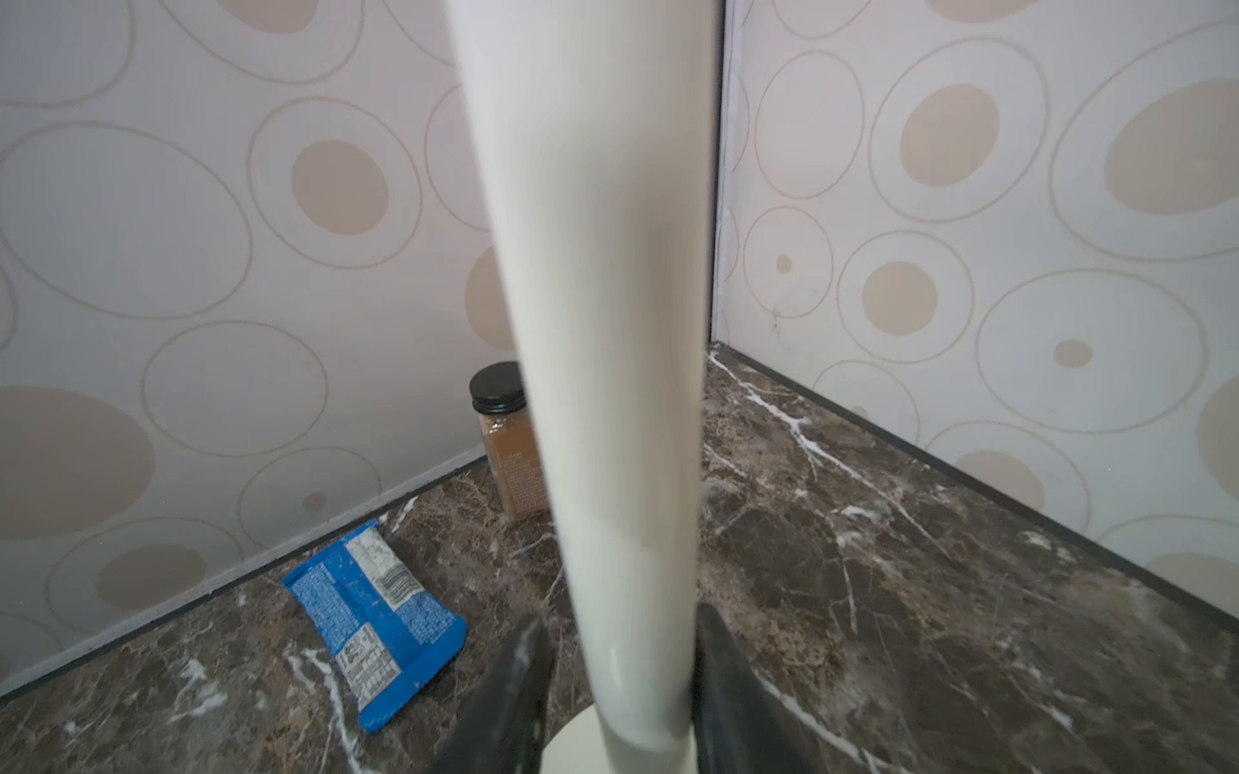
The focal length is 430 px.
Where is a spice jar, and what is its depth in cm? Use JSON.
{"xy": [497, 388], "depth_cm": 27.8}
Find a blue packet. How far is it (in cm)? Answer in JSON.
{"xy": [393, 635], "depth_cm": 25.2}
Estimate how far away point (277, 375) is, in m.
0.329
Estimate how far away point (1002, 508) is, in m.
0.304
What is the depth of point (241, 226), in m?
0.284
